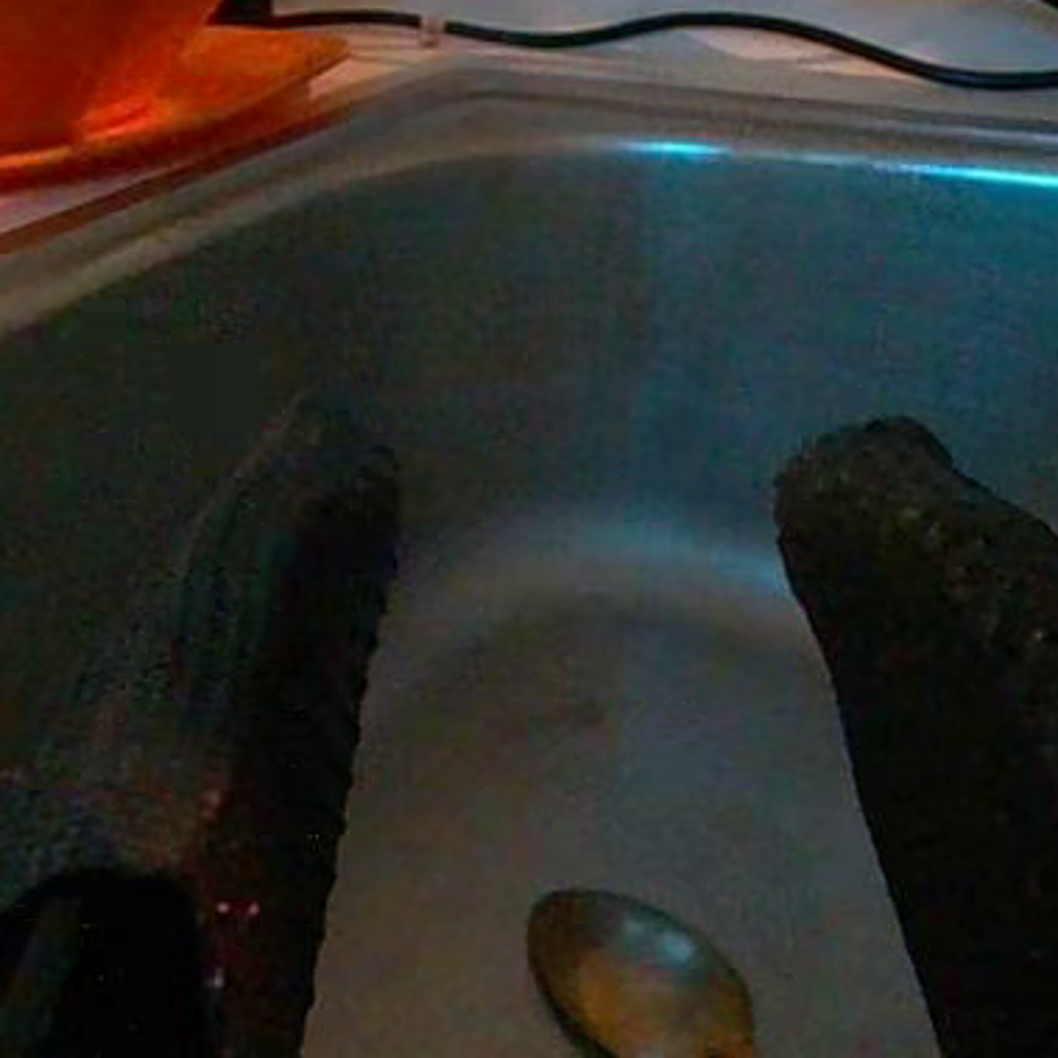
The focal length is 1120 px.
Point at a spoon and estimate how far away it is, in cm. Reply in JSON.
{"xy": [637, 975], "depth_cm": 28.9}
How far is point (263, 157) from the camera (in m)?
0.346
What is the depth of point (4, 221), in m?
0.309
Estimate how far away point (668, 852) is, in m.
0.318
